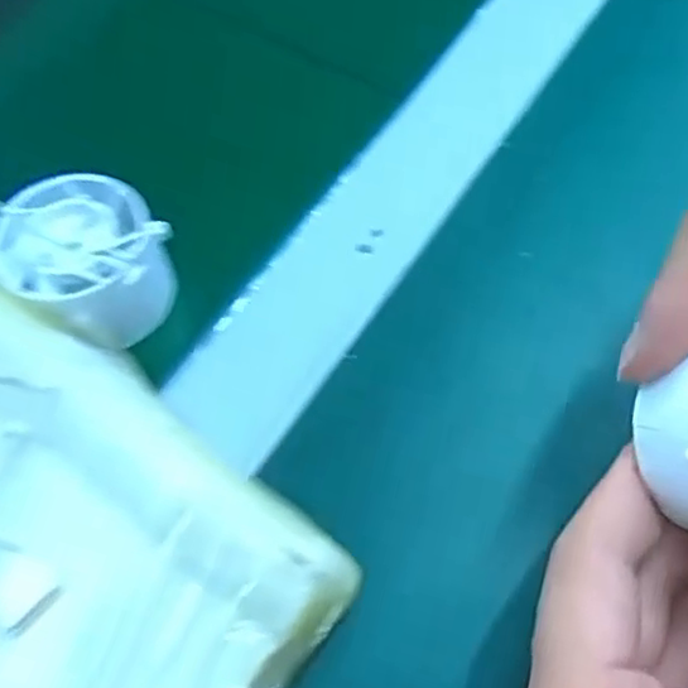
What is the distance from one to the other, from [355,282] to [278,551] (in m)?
0.11

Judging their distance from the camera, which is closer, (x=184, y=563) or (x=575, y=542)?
(x=575, y=542)

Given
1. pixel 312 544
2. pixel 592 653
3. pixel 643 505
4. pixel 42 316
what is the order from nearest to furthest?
pixel 592 653, pixel 643 505, pixel 312 544, pixel 42 316

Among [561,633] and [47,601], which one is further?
[47,601]

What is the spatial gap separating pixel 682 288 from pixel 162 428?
0.14 metres

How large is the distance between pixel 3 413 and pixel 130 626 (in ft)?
0.23

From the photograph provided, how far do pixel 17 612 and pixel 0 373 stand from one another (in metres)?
0.07

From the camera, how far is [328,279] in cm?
28.5

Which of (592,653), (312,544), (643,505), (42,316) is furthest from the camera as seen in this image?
(42,316)

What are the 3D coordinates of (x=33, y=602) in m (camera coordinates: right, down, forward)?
(-0.080, 0.066, 0.218)

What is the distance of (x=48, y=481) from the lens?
23.4 cm

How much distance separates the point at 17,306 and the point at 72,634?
0.10m

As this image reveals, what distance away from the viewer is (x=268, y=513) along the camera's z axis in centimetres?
22.3

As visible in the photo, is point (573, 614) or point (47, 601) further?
point (47, 601)

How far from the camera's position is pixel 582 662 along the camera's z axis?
0.526 ft

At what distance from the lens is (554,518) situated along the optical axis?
0.25 metres

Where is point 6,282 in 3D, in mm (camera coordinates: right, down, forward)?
(-106, -20, 269)

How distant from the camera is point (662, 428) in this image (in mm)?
182

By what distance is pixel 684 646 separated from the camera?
19.3cm

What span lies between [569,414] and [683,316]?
0.10 metres

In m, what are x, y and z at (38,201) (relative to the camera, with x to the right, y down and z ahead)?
(-0.100, -0.047, 0.278)

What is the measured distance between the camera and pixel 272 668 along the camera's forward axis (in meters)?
0.20

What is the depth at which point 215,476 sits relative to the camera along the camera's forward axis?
0.759 ft
